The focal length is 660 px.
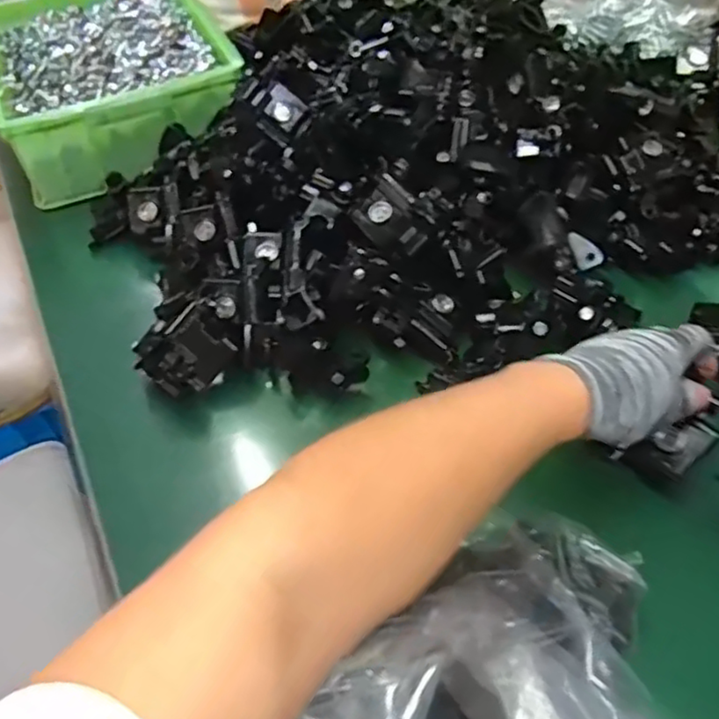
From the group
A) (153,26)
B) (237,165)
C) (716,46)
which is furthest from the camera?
(153,26)

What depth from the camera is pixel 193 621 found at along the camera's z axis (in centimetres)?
25.7

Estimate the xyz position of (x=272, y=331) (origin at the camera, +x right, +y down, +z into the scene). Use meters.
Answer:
(-0.076, -0.025, 0.574)

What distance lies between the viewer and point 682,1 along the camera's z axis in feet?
2.87

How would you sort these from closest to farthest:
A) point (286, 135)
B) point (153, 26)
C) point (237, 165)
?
point (237, 165), point (286, 135), point (153, 26)

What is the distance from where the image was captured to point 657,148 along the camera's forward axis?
0.64m

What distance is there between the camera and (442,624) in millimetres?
328

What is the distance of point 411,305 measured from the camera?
1.864 feet

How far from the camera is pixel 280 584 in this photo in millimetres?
273

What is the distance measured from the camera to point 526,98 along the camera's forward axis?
25.37 inches

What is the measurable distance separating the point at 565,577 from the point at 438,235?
1.019 ft

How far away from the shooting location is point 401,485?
32.0 centimetres

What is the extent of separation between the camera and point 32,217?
815mm

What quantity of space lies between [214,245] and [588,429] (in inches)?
15.90

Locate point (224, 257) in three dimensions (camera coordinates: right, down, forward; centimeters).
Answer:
(-13.2, -10.1, 64.4)

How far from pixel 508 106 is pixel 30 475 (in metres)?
0.74

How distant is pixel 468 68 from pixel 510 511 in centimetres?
41.9

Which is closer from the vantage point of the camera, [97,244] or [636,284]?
[636,284]

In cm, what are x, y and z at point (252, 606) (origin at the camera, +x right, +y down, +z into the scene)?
(-4.3, 10.0, 26.7)

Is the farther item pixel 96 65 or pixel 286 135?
pixel 96 65

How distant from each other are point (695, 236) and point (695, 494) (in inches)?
10.40

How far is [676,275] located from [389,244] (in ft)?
0.98

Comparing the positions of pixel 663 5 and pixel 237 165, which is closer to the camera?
pixel 237 165
